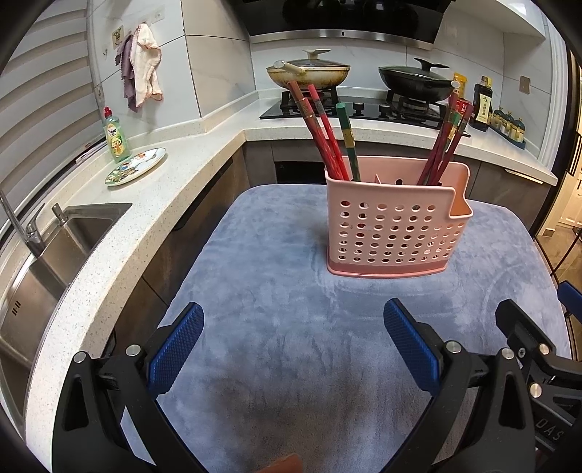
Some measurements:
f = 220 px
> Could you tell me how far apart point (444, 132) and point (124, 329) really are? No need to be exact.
20 in
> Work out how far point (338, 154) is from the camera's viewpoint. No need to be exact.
9 in
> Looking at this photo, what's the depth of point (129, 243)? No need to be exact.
11 in
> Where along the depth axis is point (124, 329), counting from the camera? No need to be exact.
10 in
